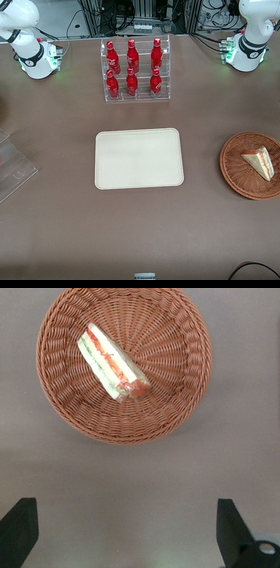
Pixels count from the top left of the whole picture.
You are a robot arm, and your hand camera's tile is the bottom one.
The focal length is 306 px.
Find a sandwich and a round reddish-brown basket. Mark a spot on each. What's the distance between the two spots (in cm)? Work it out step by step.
Sandwich: at (112, 363), depth ≈ 46.3 cm
Round reddish-brown basket: at (169, 405), depth ≈ 56.0 cm
Offset in the image plane ≈ 11.2 cm
Depth offset = 56.0 − 46.3 = 9.7 cm
Distance = √(offset in the image plane² + depth offset²) = √(11.2² + 9.7²) = 14.8 cm
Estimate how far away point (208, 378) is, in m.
0.513
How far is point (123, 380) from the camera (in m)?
0.447
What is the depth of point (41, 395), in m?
0.576
